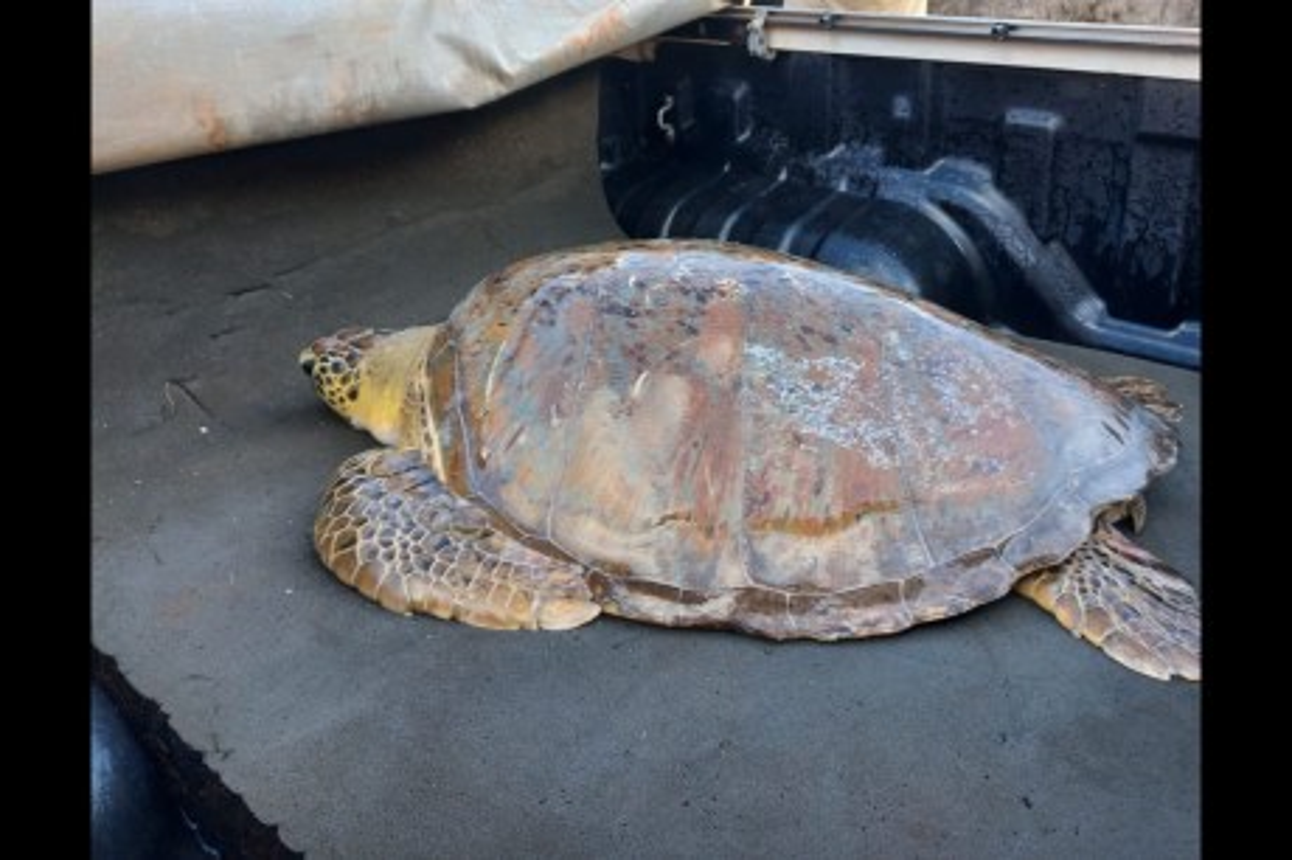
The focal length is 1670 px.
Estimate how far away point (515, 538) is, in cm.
211.1
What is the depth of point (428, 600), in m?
2.058
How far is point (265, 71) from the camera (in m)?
2.470
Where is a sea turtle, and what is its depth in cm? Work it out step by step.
Position in the image: (740, 462)
Edges: (318, 386), (1136, 496)
Apparent span = √((1136 − 318)² + (496 − 386)²) = 825 px
Physical span ≈ 103.0 cm
Distance from the camera = focal length × physical span / apparent span = 1670 × 103.0 / 825 = 208.5 cm
